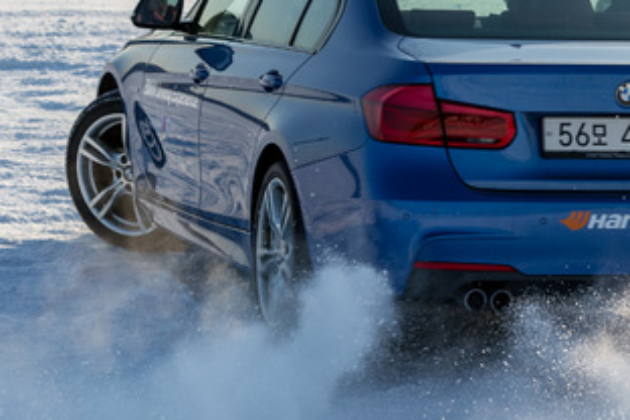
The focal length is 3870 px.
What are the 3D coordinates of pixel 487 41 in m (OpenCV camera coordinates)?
(0.52, -0.51, 11.76)

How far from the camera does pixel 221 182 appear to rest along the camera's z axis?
13.7 m

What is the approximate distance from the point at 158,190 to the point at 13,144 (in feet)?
19.9

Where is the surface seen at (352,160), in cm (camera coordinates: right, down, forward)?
(11, -15, 1143)

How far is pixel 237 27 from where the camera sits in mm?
14423

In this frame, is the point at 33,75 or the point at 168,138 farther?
the point at 33,75

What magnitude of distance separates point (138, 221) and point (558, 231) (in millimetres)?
5853

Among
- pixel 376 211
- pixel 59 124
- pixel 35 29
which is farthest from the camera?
pixel 35 29

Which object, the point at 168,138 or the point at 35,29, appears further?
the point at 35,29

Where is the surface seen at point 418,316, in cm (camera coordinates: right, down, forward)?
(37, 38, 1376)

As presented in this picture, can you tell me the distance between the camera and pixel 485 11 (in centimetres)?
1316

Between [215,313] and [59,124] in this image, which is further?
[59,124]

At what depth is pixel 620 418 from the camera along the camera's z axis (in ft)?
36.2

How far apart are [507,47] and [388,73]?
41 cm

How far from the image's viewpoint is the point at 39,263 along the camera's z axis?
15.7 metres

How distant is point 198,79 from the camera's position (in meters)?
14.2

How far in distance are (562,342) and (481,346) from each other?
591mm

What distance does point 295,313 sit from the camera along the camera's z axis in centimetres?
1226

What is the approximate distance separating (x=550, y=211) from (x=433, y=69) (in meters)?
0.55

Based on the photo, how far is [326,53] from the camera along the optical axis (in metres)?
12.3

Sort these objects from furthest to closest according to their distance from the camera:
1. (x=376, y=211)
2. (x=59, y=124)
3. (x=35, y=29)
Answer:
1. (x=35, y=29)
2. (x=59, y=124)
3. (x=376, y=211)

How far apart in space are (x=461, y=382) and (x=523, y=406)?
0.66m

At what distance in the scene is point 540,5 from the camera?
41.1 feet
